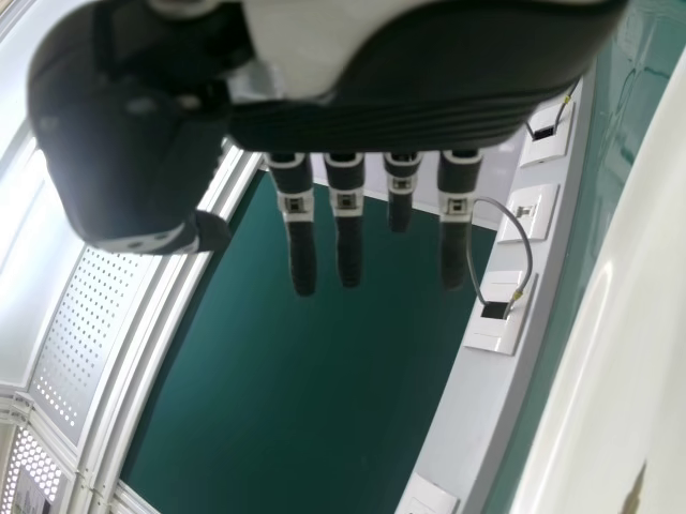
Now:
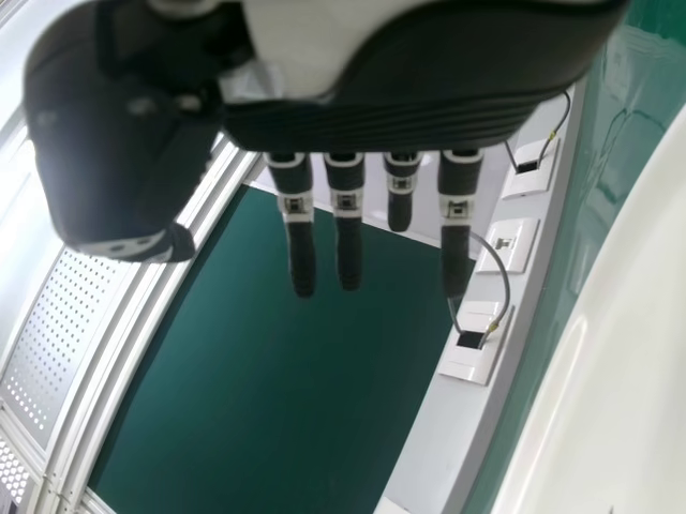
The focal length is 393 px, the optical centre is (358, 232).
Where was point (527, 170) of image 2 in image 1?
[544, 137]
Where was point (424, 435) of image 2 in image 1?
[453, 408]
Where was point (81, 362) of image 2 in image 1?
[109, 356]
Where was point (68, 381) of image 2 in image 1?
[96, 376]
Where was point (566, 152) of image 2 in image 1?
[582, 115]
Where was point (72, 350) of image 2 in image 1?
[99, 346]
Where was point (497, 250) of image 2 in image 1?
[518, 218]
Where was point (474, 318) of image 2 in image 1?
[498, 288]
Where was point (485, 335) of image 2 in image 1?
[509, 305]
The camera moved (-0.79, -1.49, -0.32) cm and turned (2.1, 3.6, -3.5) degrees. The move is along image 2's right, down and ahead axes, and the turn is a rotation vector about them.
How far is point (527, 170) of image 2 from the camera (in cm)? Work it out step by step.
Same point in image 1: (544, 137)
Lens distortion: too large to triangulate
Depth ~ 65.8 cm
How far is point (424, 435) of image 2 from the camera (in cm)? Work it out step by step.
Same point in image 1: (453, 408)
Lens distortion: too large to triangulate
Depth ~ 47.9 cm
